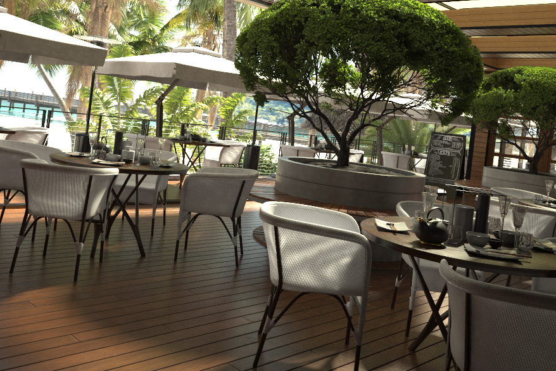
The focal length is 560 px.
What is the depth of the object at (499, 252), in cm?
263.4
